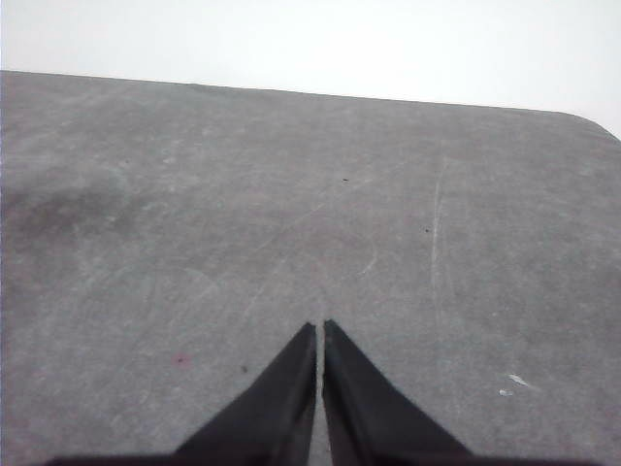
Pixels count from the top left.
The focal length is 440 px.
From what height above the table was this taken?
The camera is at 206 mm.
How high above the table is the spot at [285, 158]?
Its height is 0 mm.
